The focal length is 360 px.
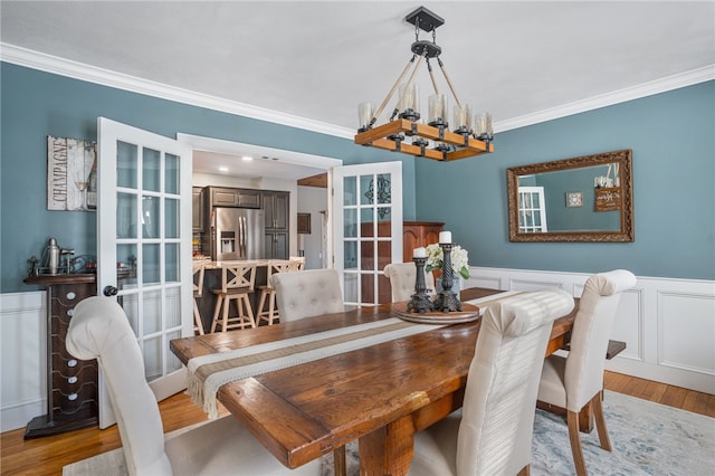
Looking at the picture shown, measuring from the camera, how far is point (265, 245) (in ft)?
22.1

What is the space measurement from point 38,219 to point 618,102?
14.9 feet

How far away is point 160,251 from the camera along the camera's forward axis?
2.76 m

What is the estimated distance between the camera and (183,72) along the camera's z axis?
262 cm

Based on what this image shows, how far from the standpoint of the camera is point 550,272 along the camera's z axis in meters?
3.60

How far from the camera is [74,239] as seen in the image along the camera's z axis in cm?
249

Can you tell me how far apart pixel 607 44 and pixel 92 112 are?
3.51 m

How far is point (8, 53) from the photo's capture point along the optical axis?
2.28m

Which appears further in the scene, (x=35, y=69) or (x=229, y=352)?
(x=35, y=69)

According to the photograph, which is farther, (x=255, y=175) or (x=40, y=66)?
(x=255, y=175)

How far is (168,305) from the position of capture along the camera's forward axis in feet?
9.30

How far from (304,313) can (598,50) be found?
2.57 meters

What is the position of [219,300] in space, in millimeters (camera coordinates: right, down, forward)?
(-1723, 774, 4531)

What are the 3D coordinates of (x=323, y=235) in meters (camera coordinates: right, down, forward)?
(-0.76, -0.06, 8.13)

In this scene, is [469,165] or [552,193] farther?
[469,165]

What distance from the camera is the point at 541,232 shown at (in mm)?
3658

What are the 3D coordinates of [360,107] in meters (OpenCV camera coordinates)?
(0.02, -0.71, 1.99)

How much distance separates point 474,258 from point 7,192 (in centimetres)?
411

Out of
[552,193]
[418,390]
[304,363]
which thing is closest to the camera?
[418,390]

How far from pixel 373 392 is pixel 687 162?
129 inches

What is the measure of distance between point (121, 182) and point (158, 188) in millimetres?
284

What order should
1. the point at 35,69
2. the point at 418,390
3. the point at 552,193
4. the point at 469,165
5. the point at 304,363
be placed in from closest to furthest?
the point at 418,390, the point at 304,363, the point at 35,69, the point at 552,193, the point at 469,165

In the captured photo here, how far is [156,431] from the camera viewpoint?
3.66 ft
